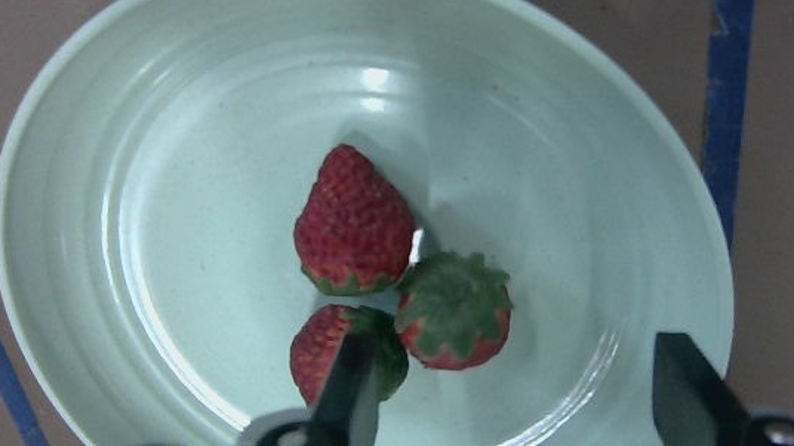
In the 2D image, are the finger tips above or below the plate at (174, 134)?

below

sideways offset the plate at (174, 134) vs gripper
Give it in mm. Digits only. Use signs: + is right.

-91

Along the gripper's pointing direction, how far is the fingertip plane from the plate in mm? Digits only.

37

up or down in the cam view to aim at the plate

up

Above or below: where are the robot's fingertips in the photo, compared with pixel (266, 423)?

above

